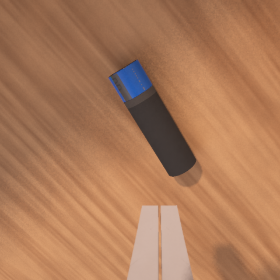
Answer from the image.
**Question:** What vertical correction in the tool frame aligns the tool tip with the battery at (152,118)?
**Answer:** 0.6 inches up relative to the gripper axis.

